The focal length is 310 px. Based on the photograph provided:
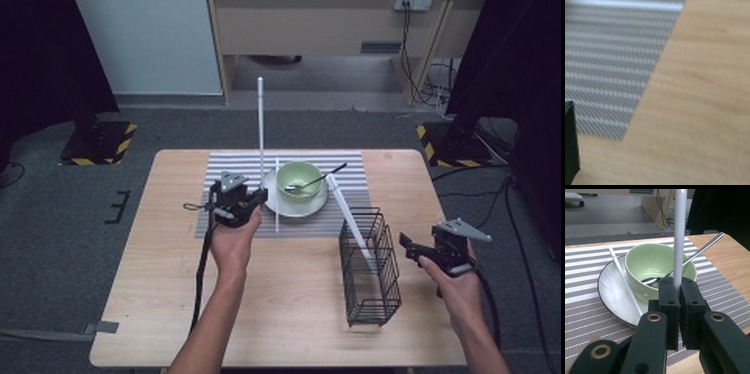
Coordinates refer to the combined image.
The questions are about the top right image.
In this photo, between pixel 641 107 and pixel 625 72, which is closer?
pixel 641 107

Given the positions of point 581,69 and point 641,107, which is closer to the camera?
point 641,107

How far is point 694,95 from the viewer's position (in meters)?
0.214

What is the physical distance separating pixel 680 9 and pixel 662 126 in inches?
5.43

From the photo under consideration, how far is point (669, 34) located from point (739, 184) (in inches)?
5.79

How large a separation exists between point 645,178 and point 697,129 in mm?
45

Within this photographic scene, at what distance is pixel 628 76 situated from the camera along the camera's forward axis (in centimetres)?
23.6

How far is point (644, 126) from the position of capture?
0.202 meters

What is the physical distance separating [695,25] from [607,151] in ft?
0.458

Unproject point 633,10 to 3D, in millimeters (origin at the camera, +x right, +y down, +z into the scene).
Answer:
(-23, -80, 299)

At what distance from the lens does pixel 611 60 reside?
0.252 m

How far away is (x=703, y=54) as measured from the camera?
243mm

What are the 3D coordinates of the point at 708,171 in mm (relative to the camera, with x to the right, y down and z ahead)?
(30, 46, 174)

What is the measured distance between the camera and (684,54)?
246 millimetres

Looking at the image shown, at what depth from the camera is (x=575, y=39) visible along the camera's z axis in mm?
277

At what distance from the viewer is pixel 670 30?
0.884ft

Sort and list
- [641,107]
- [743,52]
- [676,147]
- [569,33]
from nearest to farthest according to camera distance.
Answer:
[676,147]
[641,107]
[743,52]
[569,33]
